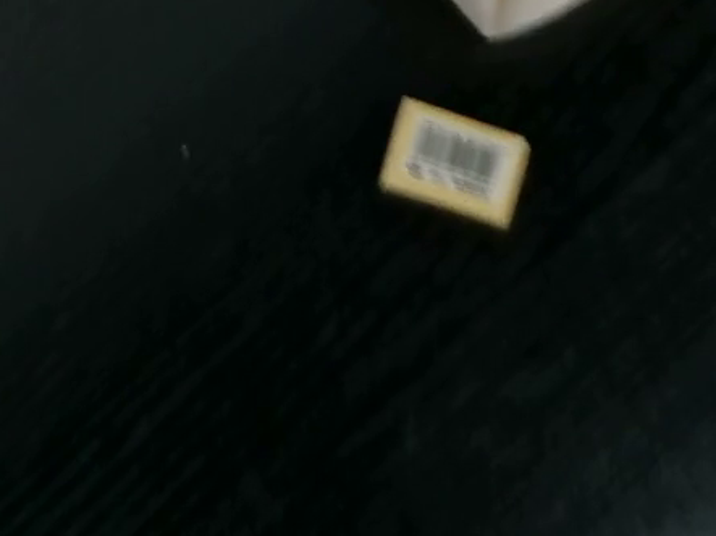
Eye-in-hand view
What's the end-to-end length of the tan-yellow eraser?
A. 37 millimetres B. 21 millimetres C. 110 millimetres D. 64 millimetres
A
Quick one: is the tan-yellow eraser under 60 millimetres wide?
A. Yes B. No
A
I want to know how far the tan-yellow eraser is from the camera.
A. 155 millimetres B. 255 millimetres
B
